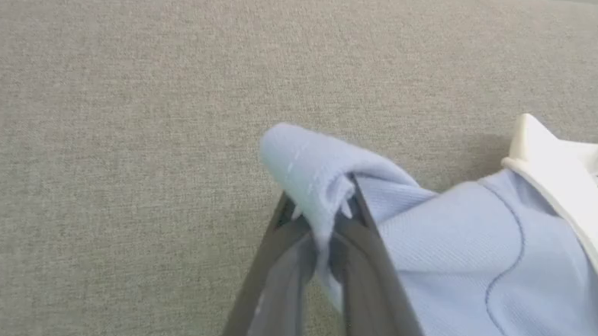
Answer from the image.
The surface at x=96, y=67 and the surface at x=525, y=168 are 0.230 meters apart.
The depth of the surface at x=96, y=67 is 0.204 meters.
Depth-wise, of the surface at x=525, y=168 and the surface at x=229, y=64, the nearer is the surface at x=525, y=168.
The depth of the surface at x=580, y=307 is 0.163 meters.
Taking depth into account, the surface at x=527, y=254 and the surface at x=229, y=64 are 0.181 meters apart.
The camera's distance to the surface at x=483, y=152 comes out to 0.227 meters.
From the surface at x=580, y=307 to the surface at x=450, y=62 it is 0.169 meters.
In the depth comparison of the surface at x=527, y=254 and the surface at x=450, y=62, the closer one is the surface at x=527, y=254.
